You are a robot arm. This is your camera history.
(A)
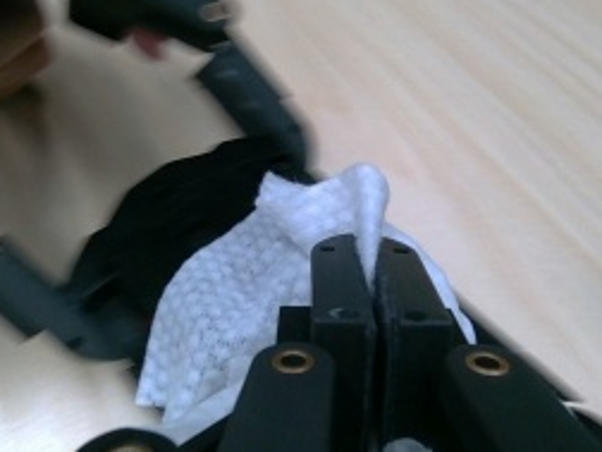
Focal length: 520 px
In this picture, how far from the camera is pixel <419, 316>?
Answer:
3.0 in
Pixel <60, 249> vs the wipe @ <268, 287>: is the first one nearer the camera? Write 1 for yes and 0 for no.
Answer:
0
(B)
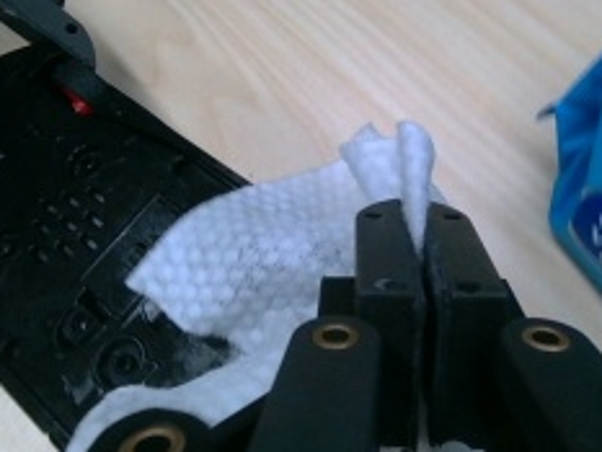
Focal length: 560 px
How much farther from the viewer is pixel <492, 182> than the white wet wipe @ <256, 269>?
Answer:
2.8 in
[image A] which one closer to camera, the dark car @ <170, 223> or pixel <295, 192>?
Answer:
Pixel <295, 192>
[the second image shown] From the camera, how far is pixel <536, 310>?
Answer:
6.0 in
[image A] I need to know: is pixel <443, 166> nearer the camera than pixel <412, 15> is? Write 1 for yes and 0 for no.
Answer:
1
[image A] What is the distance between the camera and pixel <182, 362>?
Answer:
4.1 in
